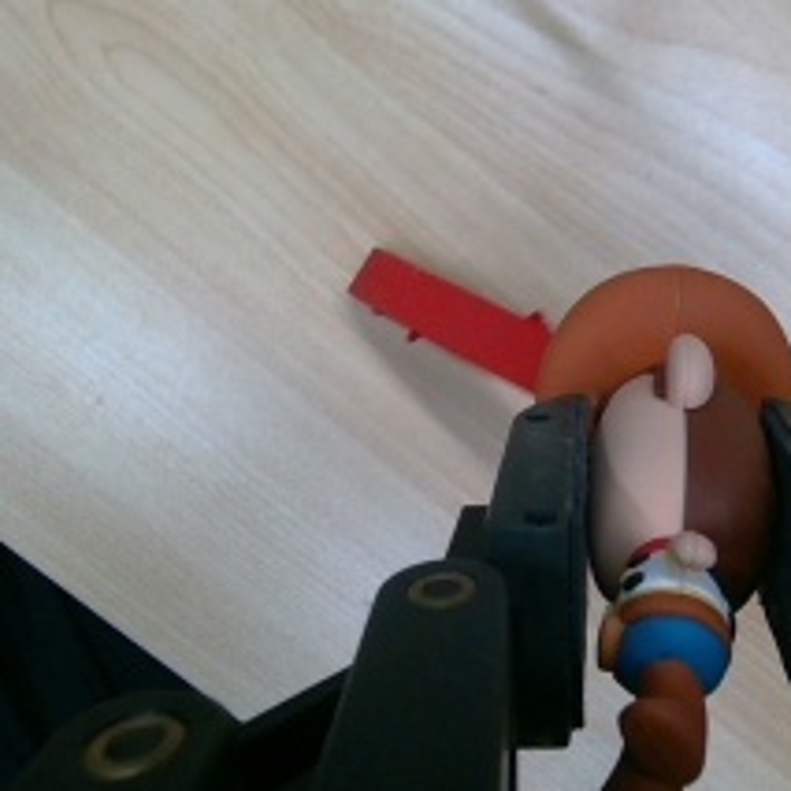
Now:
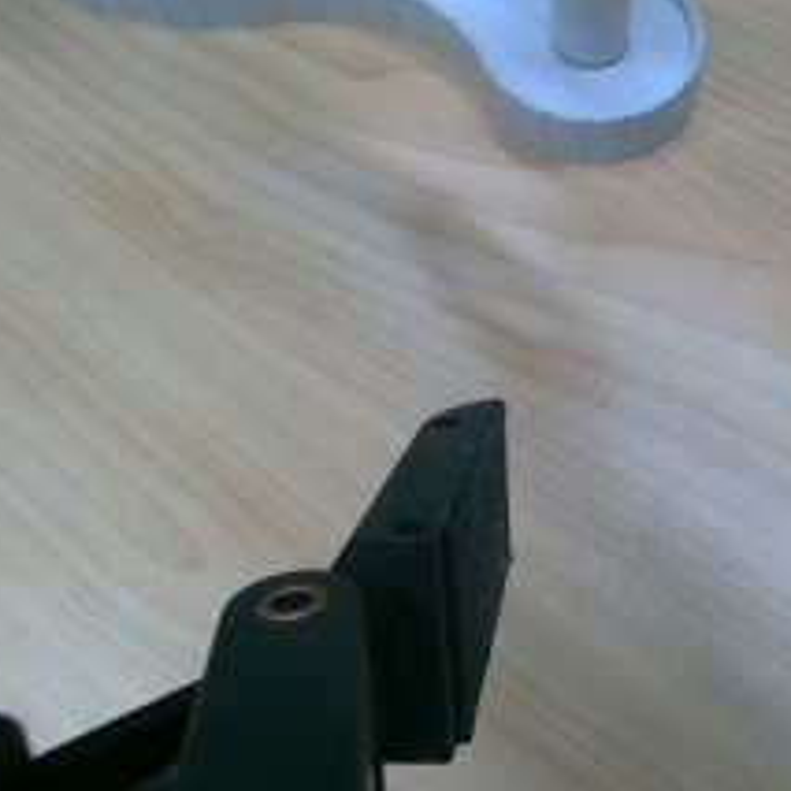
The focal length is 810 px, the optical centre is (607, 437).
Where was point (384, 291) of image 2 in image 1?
[489, 72]
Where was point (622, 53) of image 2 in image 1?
out of view
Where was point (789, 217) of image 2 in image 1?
out of view
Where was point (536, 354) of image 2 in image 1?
[601, 134]
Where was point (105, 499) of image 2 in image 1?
[305, 222]
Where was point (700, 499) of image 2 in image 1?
[705, 255]
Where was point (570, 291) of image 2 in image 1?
[629, 83]
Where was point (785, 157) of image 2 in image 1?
out of view
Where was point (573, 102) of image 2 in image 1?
out of view
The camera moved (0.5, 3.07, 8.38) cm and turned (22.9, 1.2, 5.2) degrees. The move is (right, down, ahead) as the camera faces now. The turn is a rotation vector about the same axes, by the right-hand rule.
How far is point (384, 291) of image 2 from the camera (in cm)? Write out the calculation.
Match in image 1: (489, 72)
Lens distortion: small
Corrected for the turn = (489, 72) rotated by (-22.9, -1.2, -5.2) degrees = (466, 428)
Disparity in y = 428 − 291 = 137 px
Pixels from centre = 428 − 437 = -9 px
Depth = (focal length × move down − pixels from centre × move ahead) ÷ disparity = (810 × 3.07 − (-9) × 8.38) ÷ 137 = (2486.7 − (-75.42)) ÷ 137 = 2562.12 ÷ 137 = 18.7 cm
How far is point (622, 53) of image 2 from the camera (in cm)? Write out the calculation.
Match in image 1: out of view, so can't triangulate
Depth ≈ 20.4 cm
